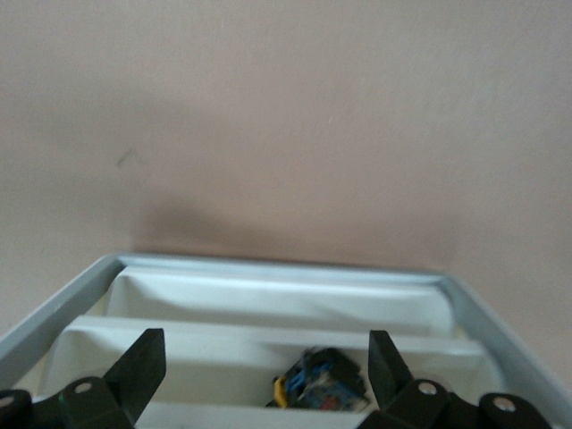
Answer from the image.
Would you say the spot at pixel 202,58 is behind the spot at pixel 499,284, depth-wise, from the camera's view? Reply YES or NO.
NO
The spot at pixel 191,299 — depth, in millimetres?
270
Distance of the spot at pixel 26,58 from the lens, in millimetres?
242
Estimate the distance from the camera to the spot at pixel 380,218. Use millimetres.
271
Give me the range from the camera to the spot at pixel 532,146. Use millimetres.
249
